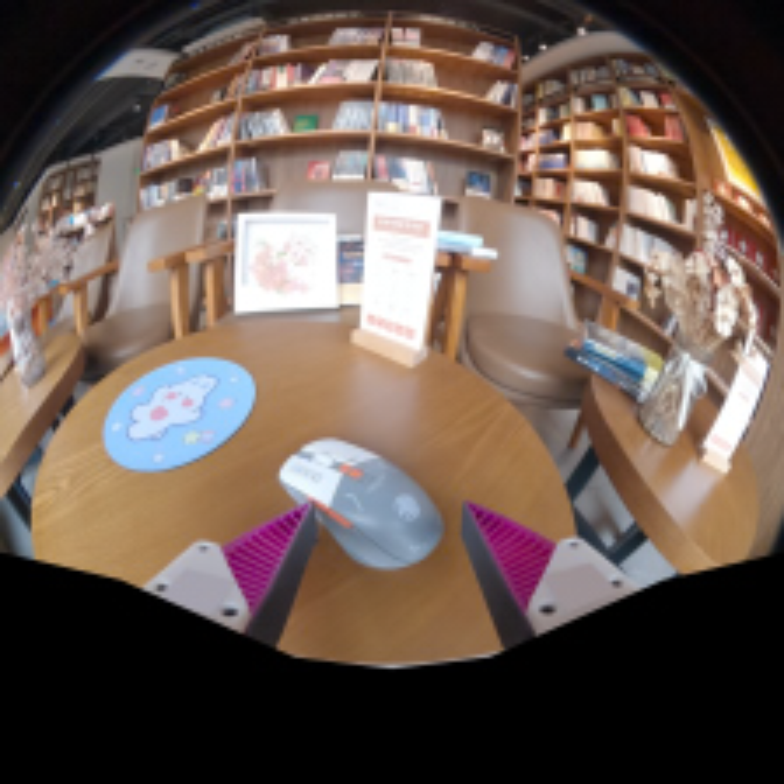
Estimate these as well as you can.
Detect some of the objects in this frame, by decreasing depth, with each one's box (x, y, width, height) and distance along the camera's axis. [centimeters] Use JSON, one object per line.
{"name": "book", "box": [308, 161, 24, 17], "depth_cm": 156.2}
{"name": "book", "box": [466, 172, 24, 28], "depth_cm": 155.5}
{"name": "brown leather chair", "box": [458, 196, 130, 214], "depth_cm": 92.7}
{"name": "brown leather chair", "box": [186, 178, 213, 151], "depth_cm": 86.2}
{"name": "book", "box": [336, 234, 28, 70], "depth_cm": 84.0}
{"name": "white framed picture", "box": [234, 214, 106, 98], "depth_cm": 75.0}
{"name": "wooden sign holder", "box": [350, 329, 77, 39], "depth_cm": 40.6}
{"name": "white menu sign", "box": [360, 192, 81, 158], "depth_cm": 33.7}
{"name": "round blue mouse pad", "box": [105, 357, 151, 115], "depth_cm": 26.8}
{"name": "gray computer mouse", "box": [280, 438, 164, 132], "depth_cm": 18.2}

